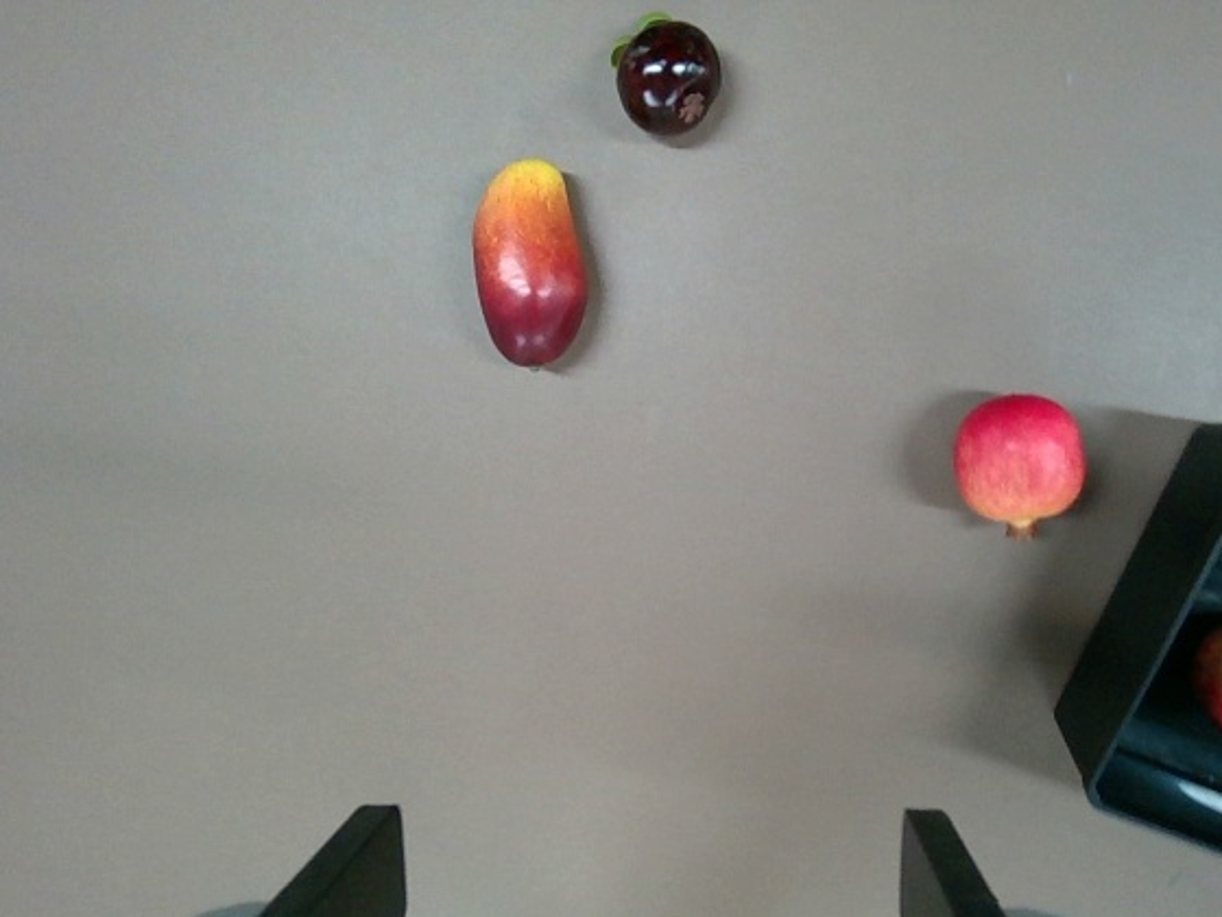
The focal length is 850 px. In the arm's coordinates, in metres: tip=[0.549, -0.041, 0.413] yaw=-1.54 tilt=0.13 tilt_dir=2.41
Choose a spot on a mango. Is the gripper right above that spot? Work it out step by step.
Mango: at (531, 271)
Spot straight below the gripper: (747, 510)
Offset right in the picture ≈ -0.122 m
Offset up in the picture ≈ 0.153 m
Picture right, in the arm's axes = (cos(yaw), sin(yaw)) = (cos(-1.54), sin(-1.54)) = (0.031, -1.000)
Picture up, in the arm's axes = (-sin(yaw), cos(yaw)) = (1.000, 0.031)
Move = offset right × picture right + offset up × picture up = -0.122 × (0.031, -1.000) + 0.153 × (1.000, 0.031) = (0.149, 0.127) m
Target = tip + move = (0.549, -0.041) + (0.149, 0.127) = (0.698, 0.086) m
Length of the move = √(0.149² + 0.127²) = 0.196 m
Lined up (within 0.02 m)? 0.196 ≥ 0.02, so no
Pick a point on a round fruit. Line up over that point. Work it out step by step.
Round fruit: at (1020, 453)
Spot straight below the gripper: (747, 510)
Offset right in the picture ≈ 0.158 m
Offset up in the picture ≈ 0.044 m
Picture right, in the arm's axes = (cos(yaw), sin(yaw)) = (cos(-1.54), sin(-1.54)) = (0.031, -1.000)
Picture up, in the arm's axes = (-sin(yaw), cos(yaw)) = (1.000, 0.031)
Move = offset right × picture right + offset up × picture up = 0.158 × (0.031, -1.000) + 0.044 × (1.000, 0.031) = (0.049, -0.157) m
Target = tip + move = (0.549, -0.041) + (0.049, -0.157) = (0.598, -0.198) m
Length of the move = √(0.049² + (-0.157)²) = 0.164 m
Lined up already (within 0.02 m)? 0.164 ≥ 0.02, so no
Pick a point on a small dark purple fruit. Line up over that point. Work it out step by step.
Small dark purple fruit: at (666, 64)
Spot straight below the gripper: (747, 510)
Offset right in the picture ≈ -0.039 m
Offset up in the picture ≈ 0.262 m
Picture right, in the arm's axes = (cos(yaw), sin(yaw)) = (cos(-1.54), sin(-1.54)) = (0.031, -1.000)
Picture up, in the arm's axes = (-sin(yaw), cos(yaw)) = (1.000, 0.031)
Move = offset right × picture right + offset up × picture up = -0.039 × (0.031, -1.000) + 0.262 × (1.000, 0.031) = (0.261, 0.047) m
Target = tip + move = (0.549, -0.041) + (0.261, 0.047) = (0.810, 0.006) m
Length of the move = √(0.261² + 0.047²) = 0.265 m
Lined up already (within 0.02 m)? 0.265 ≥ 0.02, so no
